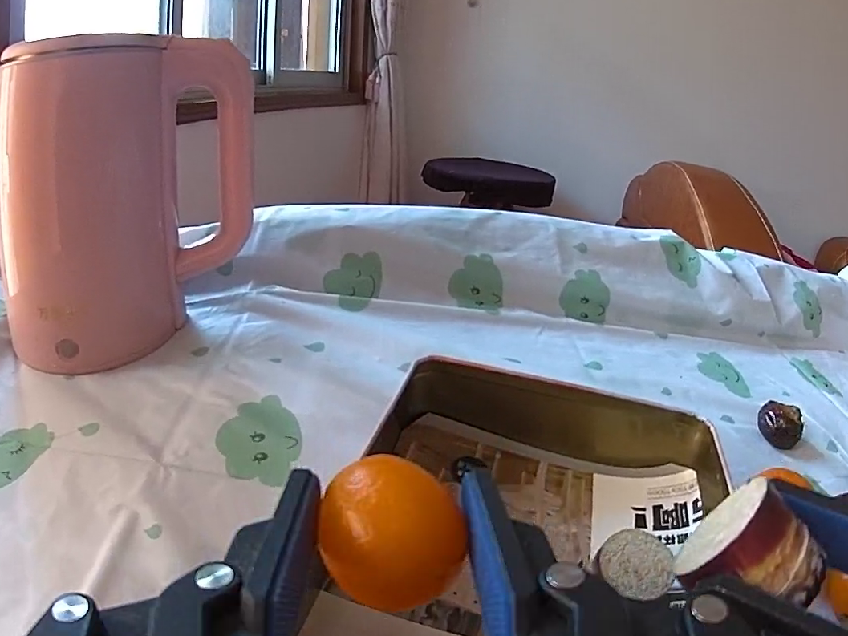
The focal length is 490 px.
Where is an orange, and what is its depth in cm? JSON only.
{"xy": [392, 529], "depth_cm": 10.1}
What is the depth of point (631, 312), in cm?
37.6
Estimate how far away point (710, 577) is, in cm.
8.1
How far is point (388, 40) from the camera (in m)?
1.919
